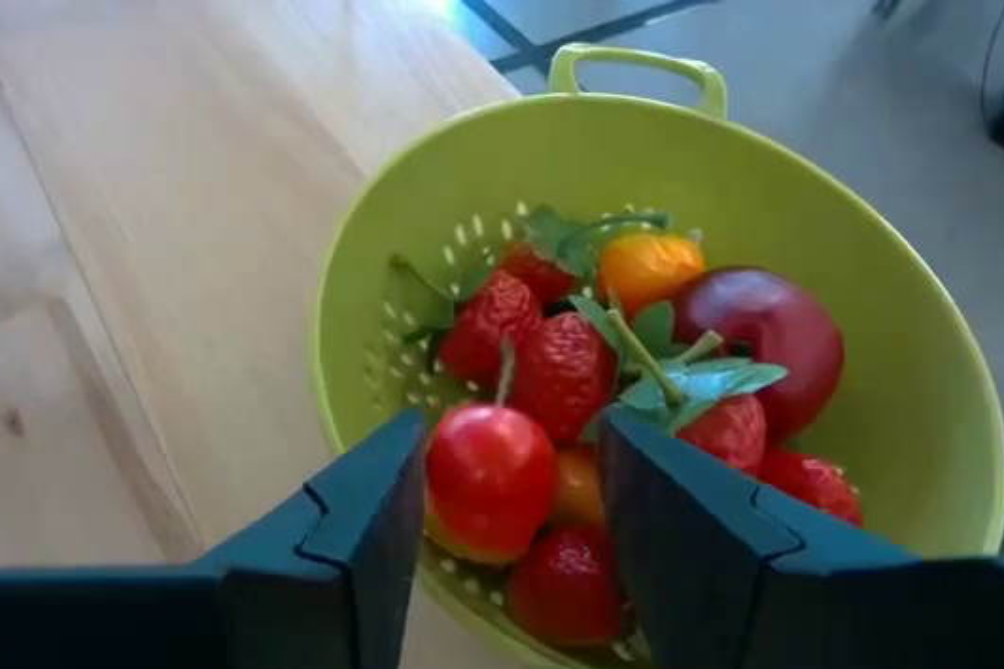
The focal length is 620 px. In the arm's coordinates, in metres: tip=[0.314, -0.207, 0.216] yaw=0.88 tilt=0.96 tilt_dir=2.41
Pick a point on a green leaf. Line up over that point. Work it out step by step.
Green leaf: at (655, 318)
Going straight down, the gripper lands at: (511, 476)
Error right in the image ≈ 0.036 m
Error up in the image ≈ 0.041 m
Image right, in the arm's axes = (cos(yaw), sin(yaw)) = (cos(0.88), sin(0.88)) = (0.637, 0.771)
Image up, in the arm's axes = (-sin(yaw), cos(yaw)) = (-0.771, 0.637)
Move = error right * image right + error up * image up = 0.036 * (0.637, 0.771) + 0.041 * (-0.771, 0.637) = (-0.009, 0.054) m
Goal = tip + move = (0.314, -0.207) + (-0.009, 0.054) = (0.305, -0.153) m
Distance to move = sqrt((-0.009)^2 + 0.054^2) = 0.055 m
Lined up to begin with (within 0.02 m)? 0.055 >= 0.02, so no
